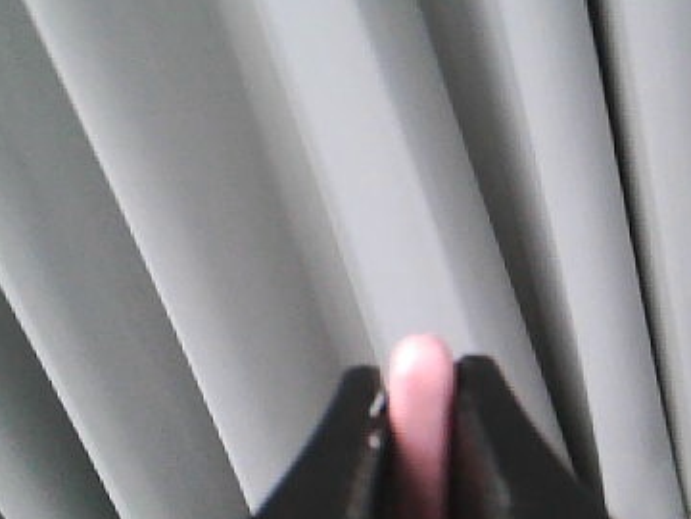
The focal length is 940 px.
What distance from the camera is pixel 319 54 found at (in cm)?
43.6

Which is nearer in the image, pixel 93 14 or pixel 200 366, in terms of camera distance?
pixel 93 14

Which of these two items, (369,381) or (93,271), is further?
(93,271)

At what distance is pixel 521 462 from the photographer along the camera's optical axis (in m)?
0.09

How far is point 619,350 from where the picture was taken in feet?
1.54

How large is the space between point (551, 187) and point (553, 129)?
0.03 m

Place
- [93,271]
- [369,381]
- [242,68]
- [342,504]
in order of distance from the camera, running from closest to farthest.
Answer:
[342,504] < [369,381] < [242,68] < [93,271]

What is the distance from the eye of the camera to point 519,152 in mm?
451

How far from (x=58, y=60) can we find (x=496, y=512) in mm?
414

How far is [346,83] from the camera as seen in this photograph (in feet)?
1.43

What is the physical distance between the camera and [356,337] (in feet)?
1.81

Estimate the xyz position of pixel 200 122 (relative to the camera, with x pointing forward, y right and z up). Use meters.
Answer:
(0.488, -0.074, 0.071)

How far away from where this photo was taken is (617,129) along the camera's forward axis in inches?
17.07

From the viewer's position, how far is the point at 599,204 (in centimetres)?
43.5

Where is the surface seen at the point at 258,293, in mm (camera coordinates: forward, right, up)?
(526, -47, -18)

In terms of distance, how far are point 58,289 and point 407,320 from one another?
0.19m

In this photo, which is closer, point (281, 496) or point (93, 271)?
point (281, 496)

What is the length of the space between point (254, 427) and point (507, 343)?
152 millimetres

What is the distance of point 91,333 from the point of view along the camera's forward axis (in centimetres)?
55.2

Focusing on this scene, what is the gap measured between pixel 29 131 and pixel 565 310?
0.30m

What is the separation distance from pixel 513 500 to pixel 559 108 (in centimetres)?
35.5

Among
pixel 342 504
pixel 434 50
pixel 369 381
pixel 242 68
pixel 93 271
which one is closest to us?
pixel 342 504

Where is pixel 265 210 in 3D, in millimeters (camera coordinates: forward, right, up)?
(519, -43, 27)
